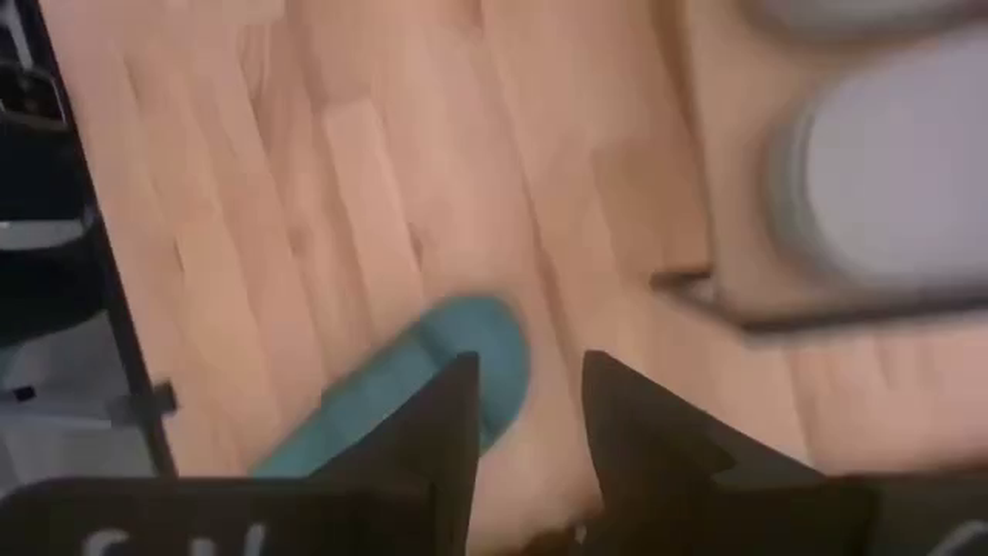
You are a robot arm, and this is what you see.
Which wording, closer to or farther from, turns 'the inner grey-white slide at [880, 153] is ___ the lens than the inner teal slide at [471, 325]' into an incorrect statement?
farther from

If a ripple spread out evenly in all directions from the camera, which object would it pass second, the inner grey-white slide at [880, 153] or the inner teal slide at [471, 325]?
the inner teal slide

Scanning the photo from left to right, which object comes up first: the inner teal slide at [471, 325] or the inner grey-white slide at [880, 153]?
the inner teal slide

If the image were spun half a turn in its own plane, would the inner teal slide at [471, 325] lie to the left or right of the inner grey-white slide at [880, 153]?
right

